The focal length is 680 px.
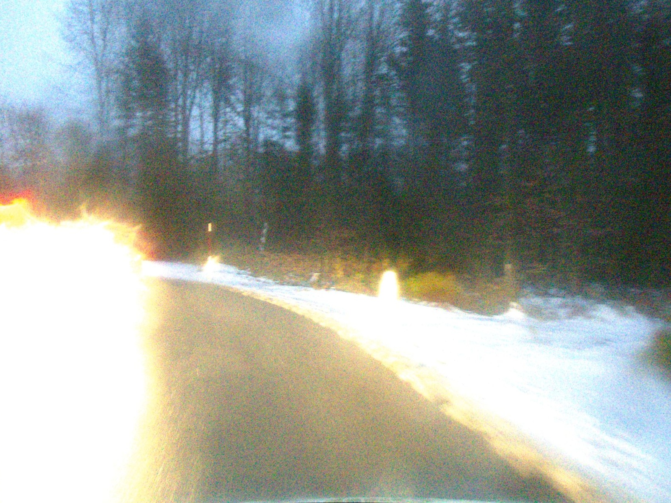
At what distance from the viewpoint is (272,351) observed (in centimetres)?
995

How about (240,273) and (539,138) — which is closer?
(240,273)

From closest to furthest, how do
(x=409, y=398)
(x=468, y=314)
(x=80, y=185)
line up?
(x=409, y=398), (x=468, y=314), (x=80, y=185)

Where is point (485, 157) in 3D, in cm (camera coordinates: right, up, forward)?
(663, 396, 2987)

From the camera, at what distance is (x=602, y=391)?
30.2 feet

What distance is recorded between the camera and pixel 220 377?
8120mm

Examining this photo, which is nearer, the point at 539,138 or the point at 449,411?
the point at 449,411

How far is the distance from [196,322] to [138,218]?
106ft

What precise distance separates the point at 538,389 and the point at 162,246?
1479 inches

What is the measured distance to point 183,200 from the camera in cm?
4833

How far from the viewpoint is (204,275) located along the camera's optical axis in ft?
102

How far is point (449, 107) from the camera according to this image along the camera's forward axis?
28.2 metres

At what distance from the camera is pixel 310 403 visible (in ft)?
22.8

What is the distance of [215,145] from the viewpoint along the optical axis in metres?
56.8

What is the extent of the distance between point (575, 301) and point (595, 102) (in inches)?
442

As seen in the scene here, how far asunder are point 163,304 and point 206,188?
1422 inches

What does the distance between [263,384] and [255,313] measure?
7583mm

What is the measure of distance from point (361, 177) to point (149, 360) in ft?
139

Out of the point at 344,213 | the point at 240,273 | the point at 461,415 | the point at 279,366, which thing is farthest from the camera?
the point at 344,213

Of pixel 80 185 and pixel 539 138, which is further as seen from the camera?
pixel 80 185

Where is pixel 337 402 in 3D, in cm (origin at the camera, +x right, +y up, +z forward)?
(2, -145, 683)

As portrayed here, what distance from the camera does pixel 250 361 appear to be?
926 centimetres

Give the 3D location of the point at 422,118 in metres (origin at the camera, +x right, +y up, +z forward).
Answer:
(3.60, 5.23, 27.95)
